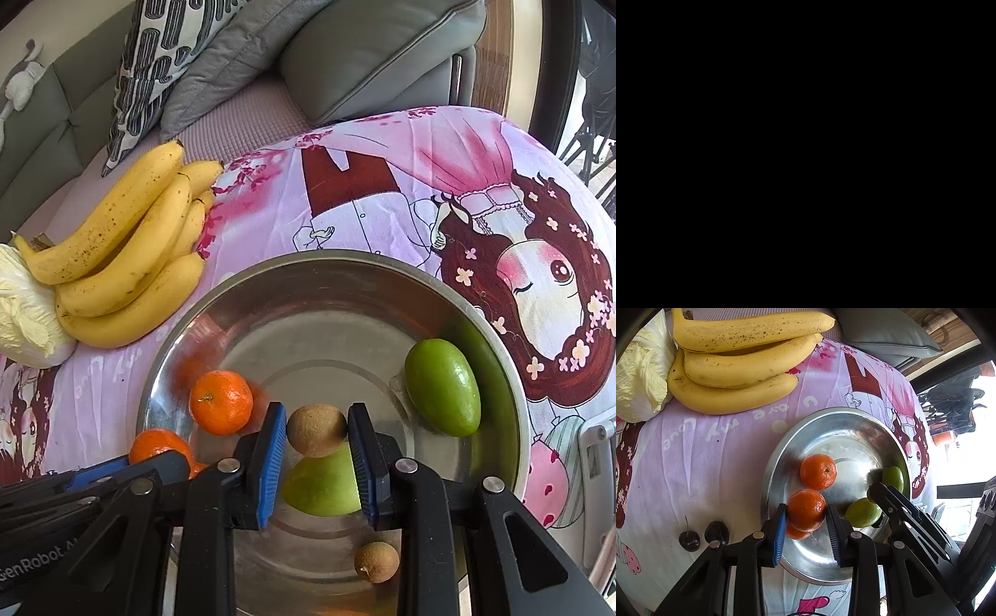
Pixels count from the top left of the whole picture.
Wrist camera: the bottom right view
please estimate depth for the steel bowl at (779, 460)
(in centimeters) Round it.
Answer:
Approximately 19 cm.
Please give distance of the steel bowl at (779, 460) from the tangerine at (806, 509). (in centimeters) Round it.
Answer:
Approximately 9 cm.
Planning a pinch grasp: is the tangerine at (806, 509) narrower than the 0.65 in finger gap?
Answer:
Nope.
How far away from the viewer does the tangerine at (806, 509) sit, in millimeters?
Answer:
Approximately 118 mm.
